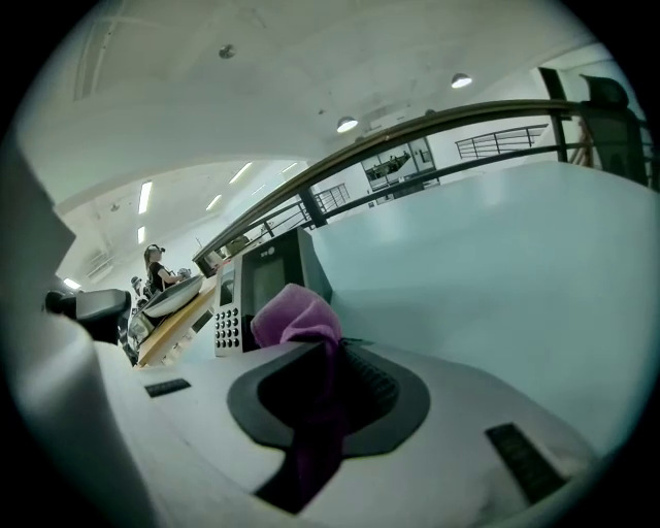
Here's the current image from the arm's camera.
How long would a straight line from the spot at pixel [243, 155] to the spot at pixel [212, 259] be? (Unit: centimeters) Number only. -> 197.0
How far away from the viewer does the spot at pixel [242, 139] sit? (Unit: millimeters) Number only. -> 2055
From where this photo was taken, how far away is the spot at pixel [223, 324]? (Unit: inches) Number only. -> 6.6
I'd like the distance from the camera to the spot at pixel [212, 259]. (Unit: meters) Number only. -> 1.477
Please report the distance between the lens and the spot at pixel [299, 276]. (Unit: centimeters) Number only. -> 15.0
